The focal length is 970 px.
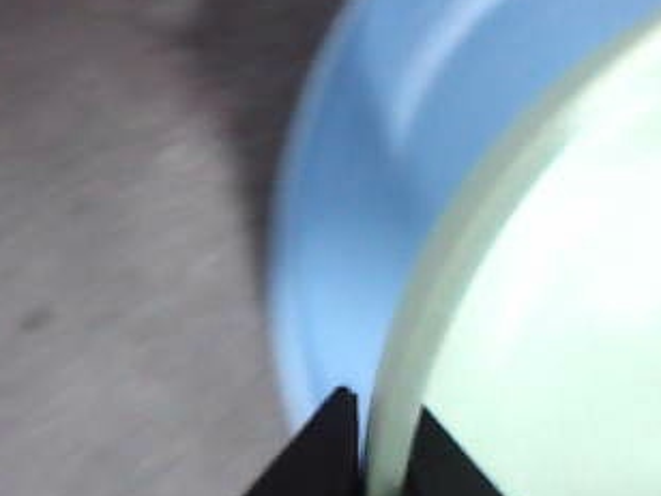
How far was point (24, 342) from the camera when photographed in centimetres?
21.2

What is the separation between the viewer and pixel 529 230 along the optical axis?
14.4cm

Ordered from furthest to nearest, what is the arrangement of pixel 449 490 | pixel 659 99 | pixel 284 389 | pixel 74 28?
pixel 284 389 > pixel 74 28 > pixel 659 99 > pixel 449 490

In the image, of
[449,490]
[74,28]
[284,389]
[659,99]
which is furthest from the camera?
[284,389]

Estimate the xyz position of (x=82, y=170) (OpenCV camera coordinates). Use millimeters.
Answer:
(-52, -17, 209)

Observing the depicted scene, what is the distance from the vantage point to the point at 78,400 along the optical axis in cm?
21.6

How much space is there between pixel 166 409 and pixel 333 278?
4.8 cm

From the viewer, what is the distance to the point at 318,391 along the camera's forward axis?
21.0cm

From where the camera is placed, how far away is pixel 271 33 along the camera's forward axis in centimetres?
21.3

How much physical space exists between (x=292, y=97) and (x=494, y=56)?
48 millimetres

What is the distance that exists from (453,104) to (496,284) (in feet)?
0.279

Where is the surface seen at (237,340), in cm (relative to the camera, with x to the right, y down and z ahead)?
(-2.1, 2.1, 22.2)

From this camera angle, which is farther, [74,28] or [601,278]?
[74,28]

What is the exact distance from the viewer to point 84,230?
211mm

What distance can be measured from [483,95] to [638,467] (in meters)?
0.096

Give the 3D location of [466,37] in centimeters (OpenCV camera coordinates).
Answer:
(3.1, -4.8, 21.8)

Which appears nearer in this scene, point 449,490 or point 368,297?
point 449,490

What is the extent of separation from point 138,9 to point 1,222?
0.053m

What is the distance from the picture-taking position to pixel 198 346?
0.723 feet

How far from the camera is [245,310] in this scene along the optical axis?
22.1 cm

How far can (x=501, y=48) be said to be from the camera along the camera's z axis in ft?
0.727

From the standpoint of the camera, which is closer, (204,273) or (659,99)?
(659,99)

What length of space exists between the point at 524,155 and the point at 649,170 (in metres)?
0.061
